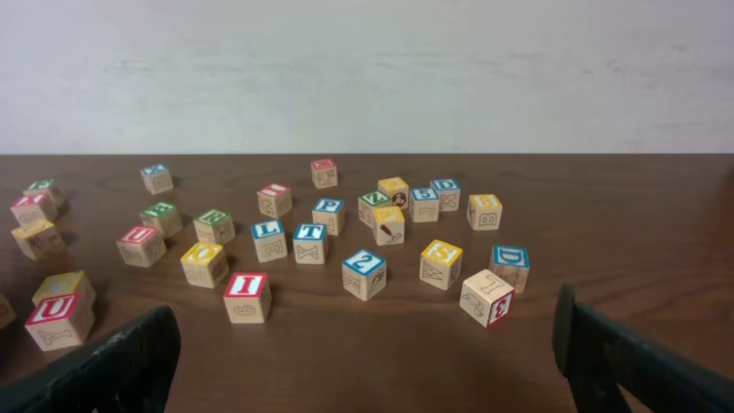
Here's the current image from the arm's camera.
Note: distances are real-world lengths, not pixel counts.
The distance of pixel 77,297 from pixel 141,272 is about 2.9 inches.
The distance of pixel 140,223 from pixel 384,122 is about 14.8 inches.
The distance of pixel 336,379 from pixel 516,71 is about 19.6 inches.
Measured from the camera, the closer of pixel 52,326 and pixel 141,272 is pixel 52,326.
Of pixel 516,71 and pixel 77,297, the shallower in depth is pixel 77,297.
Pixel 140,223 has a depth from the camera of 17.9 inches.
Relative to pixel 336,379, pixel 384,122 is further back by 12.9 inches.
